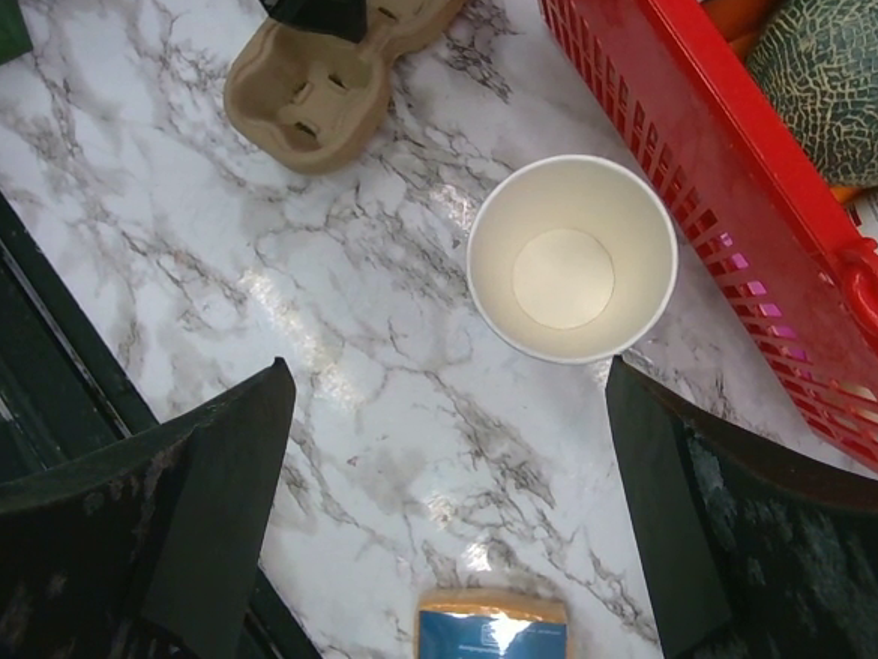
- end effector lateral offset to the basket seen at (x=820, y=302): Right by 16.0 centimetres
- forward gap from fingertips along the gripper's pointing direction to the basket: 8.4 centimetres
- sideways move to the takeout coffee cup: Right by 6.8 centimetres
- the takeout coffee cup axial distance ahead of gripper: 16.9 centimetres
